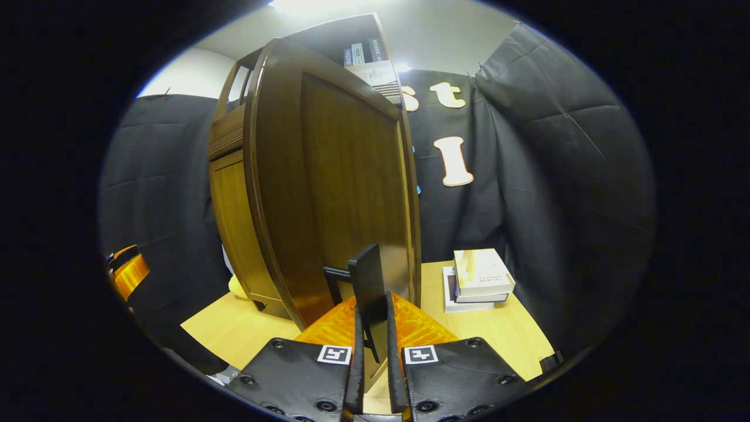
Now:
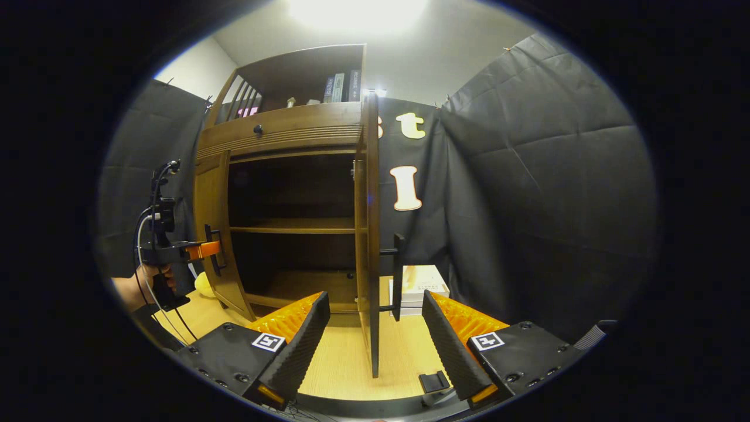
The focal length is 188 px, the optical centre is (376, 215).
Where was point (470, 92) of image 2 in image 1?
[503, 59]
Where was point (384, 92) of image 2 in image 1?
[409, 67]
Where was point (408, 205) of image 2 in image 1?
[458, 179]
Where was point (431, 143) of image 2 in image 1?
[474, 112]
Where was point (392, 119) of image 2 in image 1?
[426, 90]
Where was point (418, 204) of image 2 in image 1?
[469, 178]
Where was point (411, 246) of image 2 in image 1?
[464, 225]
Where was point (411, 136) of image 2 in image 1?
[450, 105]
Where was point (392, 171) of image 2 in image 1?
[436, 143]
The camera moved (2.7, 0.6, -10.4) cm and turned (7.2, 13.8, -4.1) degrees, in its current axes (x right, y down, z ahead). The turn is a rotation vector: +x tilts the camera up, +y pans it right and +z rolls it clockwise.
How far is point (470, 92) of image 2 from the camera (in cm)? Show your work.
Same point in image 1: (503, 59)
Lens distortion: too large to triangulate
Estimated depth ≈ 79.1 cm
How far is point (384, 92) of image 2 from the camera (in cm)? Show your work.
Same point in image 1: (409, 67)
Lens distortion: too large to triangulate
Estimated depth ≈ 126.1 cm
